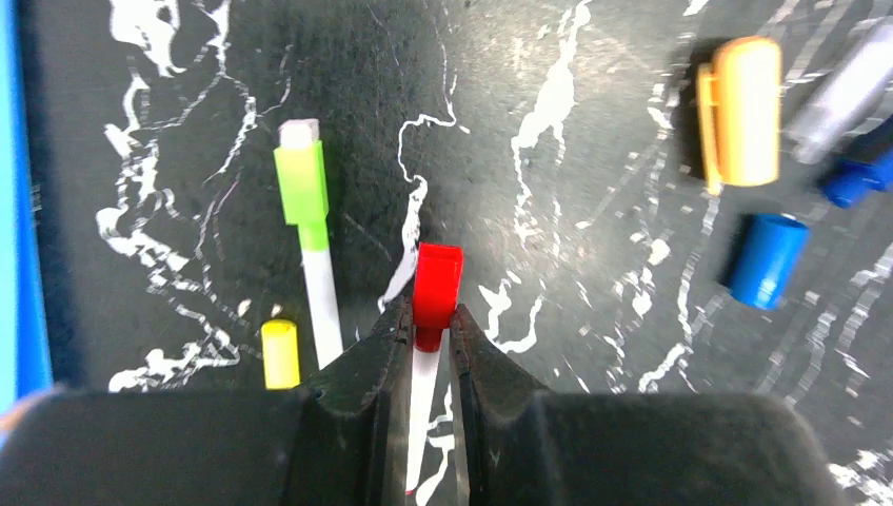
Can you estimate how wide the red cap at [438, 273] actually is? Give it in mm.
Answer: 13mm
Work out how far the yellow cap at [739, 83] is from the red cap at [438, 273].
Options: 65mm | 41mm | 101mm | 157mm
Answer: 101mm
What's your best estimate of how long the red cap at [438, 273] is?
Options: 58mm | 34mm | 98mm
Answer: 34mm
The yellow cap at [739, 83] — how long is it?
Options: 27mm | 11mm | 17mm | 41mm
Answer: 41mm
